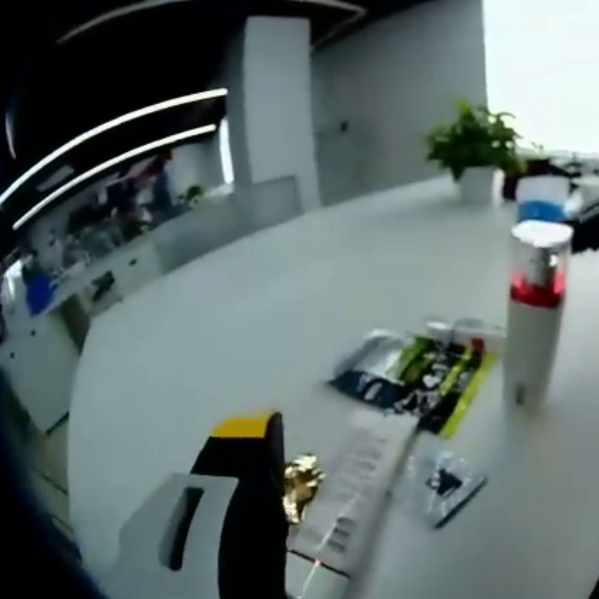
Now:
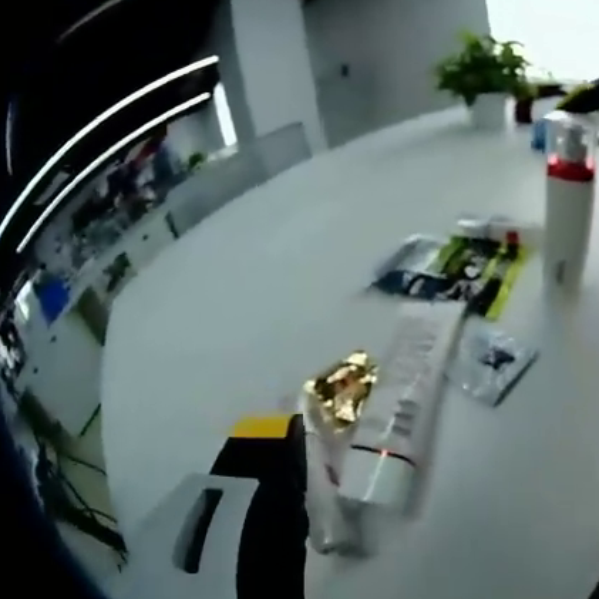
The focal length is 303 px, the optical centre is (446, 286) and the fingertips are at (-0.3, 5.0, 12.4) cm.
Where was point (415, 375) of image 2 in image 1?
[354, 493]
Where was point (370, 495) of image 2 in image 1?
[303, 597]
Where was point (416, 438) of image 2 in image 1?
[351, 555]
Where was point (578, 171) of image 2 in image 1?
[544, 296]
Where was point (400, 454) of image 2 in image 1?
[334, 567]
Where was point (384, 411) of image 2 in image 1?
[322, 524]
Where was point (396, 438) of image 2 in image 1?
[331, 552]
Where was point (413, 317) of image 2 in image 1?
[363, 428]
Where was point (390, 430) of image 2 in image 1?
[325, 543]
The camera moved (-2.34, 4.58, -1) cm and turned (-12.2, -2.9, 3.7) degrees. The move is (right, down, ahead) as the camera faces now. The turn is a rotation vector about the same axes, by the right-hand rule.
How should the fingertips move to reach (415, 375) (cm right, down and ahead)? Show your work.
In image 1: (354, 493)
Lens distortion: too large to triangulate
Depth by eye ≈ 20.5 cm
Right of the camera ≈ -2.2 cm
Down from the camera ≈ 6.2 cm
Offset = (right, down, depth) − fingertips = (-2.2, 6.2, 20.5) − (-0.3, 5.0, 12.4) = (-1.9, 1.2, 8.1) cm
Would closing now pinch that exact spot? no
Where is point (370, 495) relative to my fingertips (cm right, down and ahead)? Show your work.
In image 1: (303, 597)
Lens distortion: too large to triangulate
Depth by eye ≈ 13.6 cm
Right of the camera ≈ -4.3 cm
Down from the camera ≈ 11.7 cm
Offset = (right, down, depth) − fingertips = (-4.3, 11.7, 13.6) − (-0.3, 5.0, 12.4) = (-4.0, 6.7, 1.2) cm
Would closing now pinch that exact spot? no
